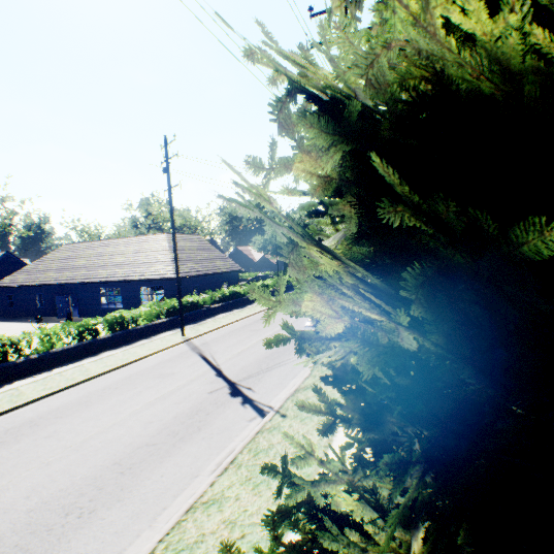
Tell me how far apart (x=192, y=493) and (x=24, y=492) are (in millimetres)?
3617

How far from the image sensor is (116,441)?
350 inches

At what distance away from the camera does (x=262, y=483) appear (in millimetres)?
6511

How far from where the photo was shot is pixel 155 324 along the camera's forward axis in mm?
22121

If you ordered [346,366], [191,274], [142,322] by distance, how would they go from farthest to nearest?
1. [191,274]
2. [142,322]
3. [346,366]

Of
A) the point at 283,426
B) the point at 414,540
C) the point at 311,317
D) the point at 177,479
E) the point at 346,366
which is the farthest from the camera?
the point at 283,426

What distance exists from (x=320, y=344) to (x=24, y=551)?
6.87m

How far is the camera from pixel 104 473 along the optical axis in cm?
755

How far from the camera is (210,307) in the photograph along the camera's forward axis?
27.7m

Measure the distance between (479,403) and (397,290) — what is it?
0.55m

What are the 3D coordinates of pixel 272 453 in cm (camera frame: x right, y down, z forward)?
(-7, 400, 747)

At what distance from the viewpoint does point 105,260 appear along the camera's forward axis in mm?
34451

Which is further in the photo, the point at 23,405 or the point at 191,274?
the point at 191,274

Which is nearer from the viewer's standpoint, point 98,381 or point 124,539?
point 124,539

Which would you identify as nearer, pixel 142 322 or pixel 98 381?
pixel 98 381

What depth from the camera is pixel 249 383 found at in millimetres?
12160

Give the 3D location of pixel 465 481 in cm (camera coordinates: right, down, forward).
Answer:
(82, 88, 138)

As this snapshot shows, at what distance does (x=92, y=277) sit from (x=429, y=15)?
36.7 m

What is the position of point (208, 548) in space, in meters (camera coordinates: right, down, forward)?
(-1.04, 4.20, 5.16)

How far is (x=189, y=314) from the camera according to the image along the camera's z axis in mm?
25172

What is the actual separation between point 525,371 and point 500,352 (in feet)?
0.46

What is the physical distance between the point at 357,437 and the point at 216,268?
105 feet

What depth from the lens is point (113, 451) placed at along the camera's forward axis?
8404mm
